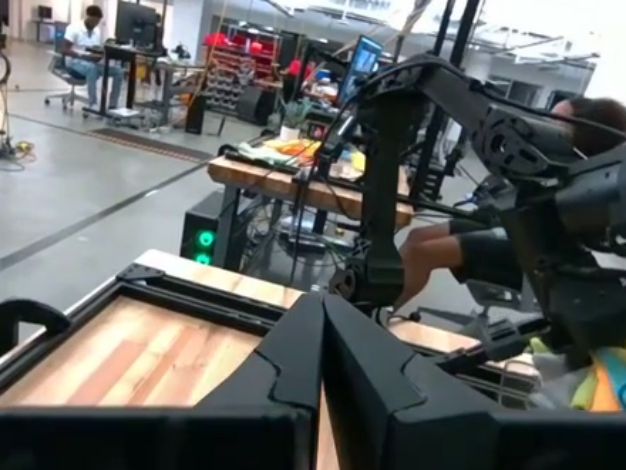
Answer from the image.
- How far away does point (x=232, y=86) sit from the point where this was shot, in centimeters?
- About 529.2 cm from the camera.
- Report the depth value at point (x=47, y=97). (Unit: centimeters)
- I'd say 558.3 cm.
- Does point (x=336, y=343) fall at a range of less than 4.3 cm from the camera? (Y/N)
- N
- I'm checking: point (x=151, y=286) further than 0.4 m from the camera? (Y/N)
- Y
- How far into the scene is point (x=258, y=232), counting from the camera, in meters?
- It's roughly 2.825 m from the lens.
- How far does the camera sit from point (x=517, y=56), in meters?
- It's 4.515 m away.
